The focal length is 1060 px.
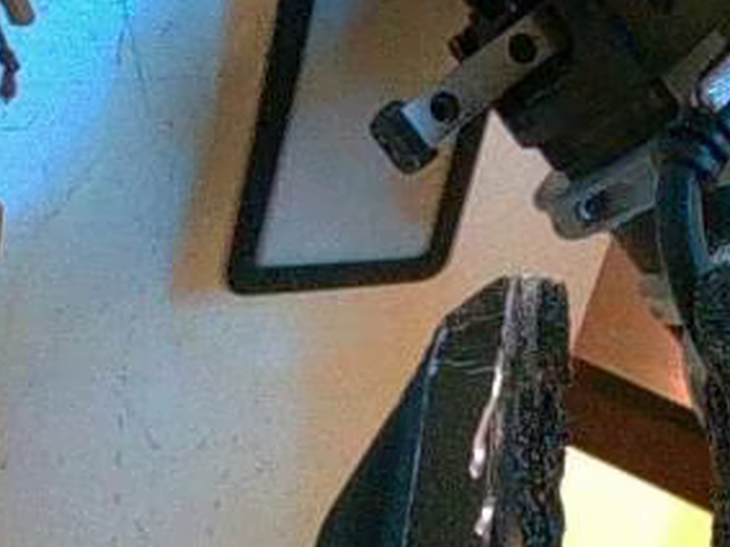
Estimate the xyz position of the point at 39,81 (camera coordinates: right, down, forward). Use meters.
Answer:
(-0.058, -0.035, 0.193)

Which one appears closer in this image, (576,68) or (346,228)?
(576,68)

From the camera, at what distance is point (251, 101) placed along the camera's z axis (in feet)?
0.795

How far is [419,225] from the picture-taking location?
0.312 meters

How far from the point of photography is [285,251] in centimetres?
27.4

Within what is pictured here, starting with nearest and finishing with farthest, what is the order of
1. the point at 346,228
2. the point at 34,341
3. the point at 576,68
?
the point at 576,68 < the point at 34,341 < the point at 346,228

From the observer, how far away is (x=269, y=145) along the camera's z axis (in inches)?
9.93

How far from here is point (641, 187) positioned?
0.187 m

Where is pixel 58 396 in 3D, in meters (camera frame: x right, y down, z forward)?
(-0.065, 0.026, 0.238)

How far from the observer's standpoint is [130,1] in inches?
7.87

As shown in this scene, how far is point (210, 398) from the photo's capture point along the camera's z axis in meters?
0.286

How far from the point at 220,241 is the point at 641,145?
0.373 ft

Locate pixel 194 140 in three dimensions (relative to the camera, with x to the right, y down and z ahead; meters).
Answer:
(-0.037, -0.030, 0.234)

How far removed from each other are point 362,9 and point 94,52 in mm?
72

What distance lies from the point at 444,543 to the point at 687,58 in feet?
0.430

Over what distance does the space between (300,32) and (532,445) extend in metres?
0.170

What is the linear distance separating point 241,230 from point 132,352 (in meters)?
0.037

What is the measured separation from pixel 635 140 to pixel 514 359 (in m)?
0.108

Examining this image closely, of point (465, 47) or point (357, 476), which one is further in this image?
point (465, 47)

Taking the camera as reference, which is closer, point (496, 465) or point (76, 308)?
point (496, 465)

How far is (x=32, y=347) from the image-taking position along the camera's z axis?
0.225 m

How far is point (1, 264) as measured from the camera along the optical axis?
0.679 feet

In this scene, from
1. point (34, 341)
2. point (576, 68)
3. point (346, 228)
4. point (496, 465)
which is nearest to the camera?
point (496, 465)
